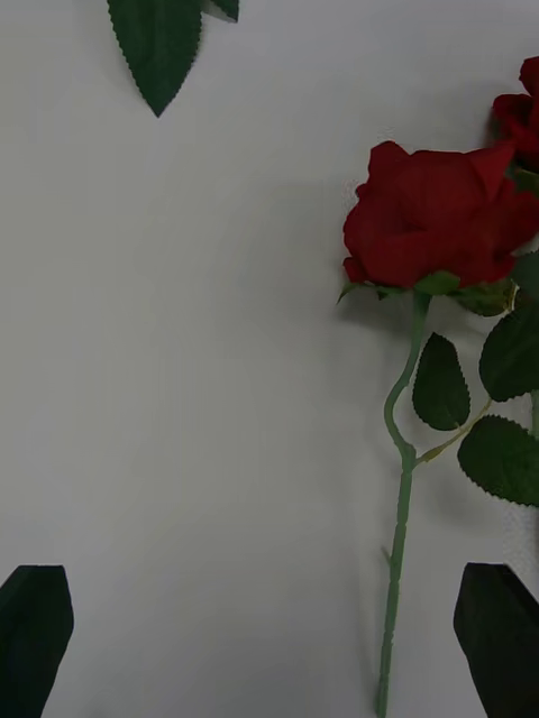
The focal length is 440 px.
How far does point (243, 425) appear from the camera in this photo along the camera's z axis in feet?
0.771

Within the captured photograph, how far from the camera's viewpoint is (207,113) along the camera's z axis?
222 millimetres

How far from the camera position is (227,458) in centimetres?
23.5

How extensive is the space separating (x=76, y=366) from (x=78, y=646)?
14.9cm

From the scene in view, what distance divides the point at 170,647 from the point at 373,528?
5.06 inches

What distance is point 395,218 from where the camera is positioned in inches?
7.26

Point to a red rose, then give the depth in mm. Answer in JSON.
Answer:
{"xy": [431, 226], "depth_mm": 175}

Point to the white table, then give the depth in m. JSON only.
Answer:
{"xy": [202, 370], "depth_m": 0.230}

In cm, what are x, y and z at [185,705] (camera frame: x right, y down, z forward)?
(-4.5, 19.1, 24.0)

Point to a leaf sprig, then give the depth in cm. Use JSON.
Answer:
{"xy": [157, 45], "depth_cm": 21.0}

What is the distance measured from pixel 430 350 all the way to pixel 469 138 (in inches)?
4.86

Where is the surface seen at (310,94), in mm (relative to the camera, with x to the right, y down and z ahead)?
(23, -139, 229)

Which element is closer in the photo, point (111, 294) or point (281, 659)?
point (111, 294)

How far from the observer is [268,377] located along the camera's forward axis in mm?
235

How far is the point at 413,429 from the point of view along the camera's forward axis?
0.249 meters

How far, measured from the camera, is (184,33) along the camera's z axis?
8.41 inches

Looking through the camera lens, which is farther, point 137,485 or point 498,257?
point 137,485

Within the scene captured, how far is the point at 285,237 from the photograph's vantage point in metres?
0.232

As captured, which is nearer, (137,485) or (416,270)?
(416,270)

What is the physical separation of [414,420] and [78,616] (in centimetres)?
20.9
